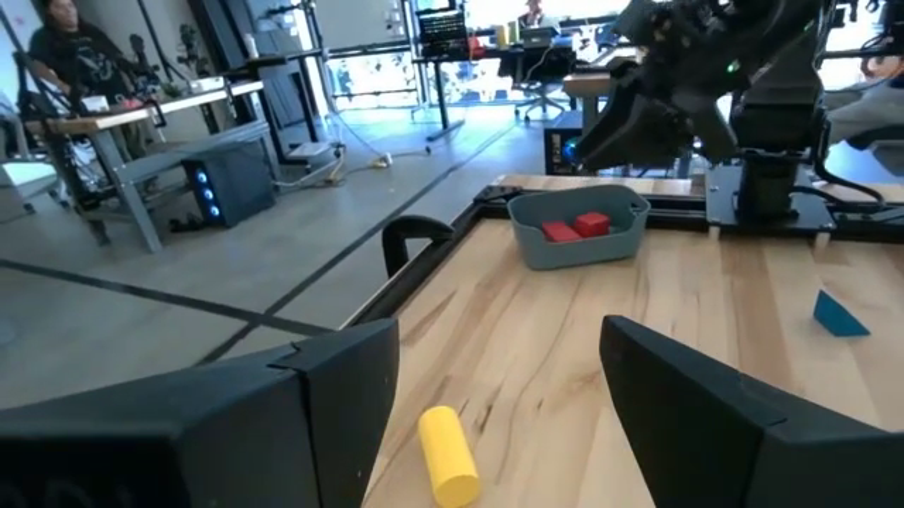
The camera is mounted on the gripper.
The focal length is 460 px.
After a horizontal flip of the image, would the yellow block at pixel (447, 453) sit on the right side of the blue block at pixel (834, 316)?

yes

Sweeping your gaze down the frame from its upper edge, which would you notice first, the blue block at pixel (834, 316) or the yellow block at pixel (447, 453)?

the blue block

